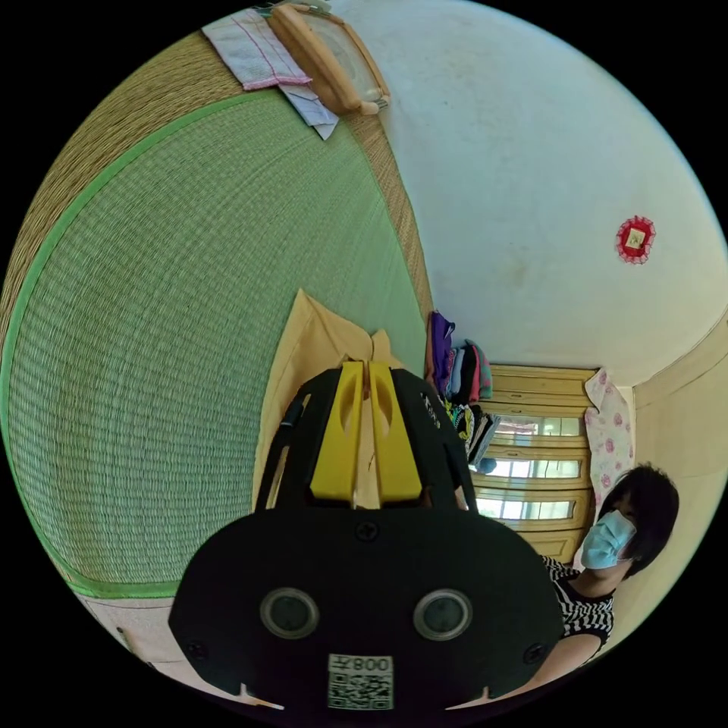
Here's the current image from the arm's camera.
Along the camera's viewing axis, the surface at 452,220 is 83.9 cm out.
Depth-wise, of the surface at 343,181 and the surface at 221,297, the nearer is the surface at 221,297.
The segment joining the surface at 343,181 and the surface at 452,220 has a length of 73.9 cm.
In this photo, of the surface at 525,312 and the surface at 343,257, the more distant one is the surface at 525,312.
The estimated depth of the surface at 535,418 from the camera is 192.5 cm.
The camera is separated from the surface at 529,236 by 76.6 cm.
